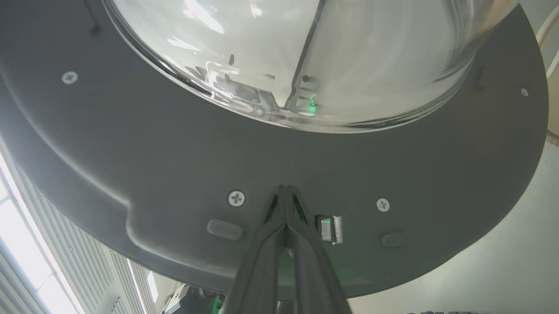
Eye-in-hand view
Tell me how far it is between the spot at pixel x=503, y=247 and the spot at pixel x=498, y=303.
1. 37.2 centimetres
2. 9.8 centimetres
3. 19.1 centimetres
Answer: 2
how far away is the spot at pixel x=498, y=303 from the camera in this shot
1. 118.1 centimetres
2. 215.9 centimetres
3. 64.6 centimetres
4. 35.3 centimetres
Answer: 4
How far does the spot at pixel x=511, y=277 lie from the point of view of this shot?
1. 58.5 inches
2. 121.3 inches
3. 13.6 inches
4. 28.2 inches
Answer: 3
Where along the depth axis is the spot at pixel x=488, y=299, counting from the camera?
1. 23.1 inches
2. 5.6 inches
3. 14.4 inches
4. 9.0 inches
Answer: 3
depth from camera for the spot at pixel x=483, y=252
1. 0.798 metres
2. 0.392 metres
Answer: 2
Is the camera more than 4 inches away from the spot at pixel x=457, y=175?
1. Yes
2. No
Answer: 1
